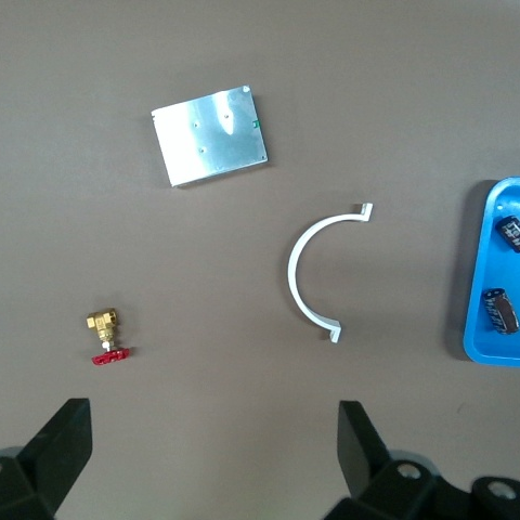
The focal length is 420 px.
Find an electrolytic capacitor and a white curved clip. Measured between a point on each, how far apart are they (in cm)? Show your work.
Electrolytic capacitor: pixel (498, 306), depth ≈ 57.7 cm
White curved clip: pixel (332, 325), depth ≈ 58.7 cm
Offset across the image ≈ 23.2 cm
Depth offset = 58.7 - 57.7 = 1.0 cm
Straight-line distance = sqrt(offset across the image^2 + depth offset^2) = sqrt(23.2^2 + 1.0^2) = 23.2 cm
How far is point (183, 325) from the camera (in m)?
0.612
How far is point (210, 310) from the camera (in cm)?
61.0
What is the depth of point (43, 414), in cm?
62.8
